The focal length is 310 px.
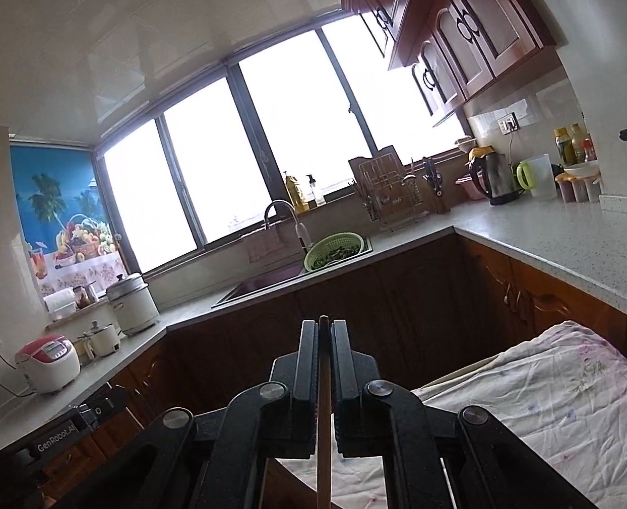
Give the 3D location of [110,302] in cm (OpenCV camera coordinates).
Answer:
(-114.2, 27.3, 146.6)

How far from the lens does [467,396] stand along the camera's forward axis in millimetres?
355

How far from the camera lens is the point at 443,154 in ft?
5.625

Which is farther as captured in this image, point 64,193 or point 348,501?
point 64,193

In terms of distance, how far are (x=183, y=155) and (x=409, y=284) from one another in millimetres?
1779

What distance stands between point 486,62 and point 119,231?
257.0cm

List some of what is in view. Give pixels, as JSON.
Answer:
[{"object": "slim wooden stick", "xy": [324, 457]}]

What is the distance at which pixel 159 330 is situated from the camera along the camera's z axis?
1389 millimetres

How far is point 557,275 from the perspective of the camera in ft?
1.532

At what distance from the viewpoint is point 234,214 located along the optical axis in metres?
2.068

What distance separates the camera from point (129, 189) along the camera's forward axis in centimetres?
212.4

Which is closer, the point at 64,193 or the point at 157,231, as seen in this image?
the point at 64,193

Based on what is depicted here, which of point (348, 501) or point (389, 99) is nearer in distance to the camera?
point (348, 501)

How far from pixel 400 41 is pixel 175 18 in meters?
1.183

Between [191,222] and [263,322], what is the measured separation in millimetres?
1126

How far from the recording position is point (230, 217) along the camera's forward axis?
2.076 m

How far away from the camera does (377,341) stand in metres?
1.292

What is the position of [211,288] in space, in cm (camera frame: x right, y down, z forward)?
(-67.3, 22.4, 196.8)
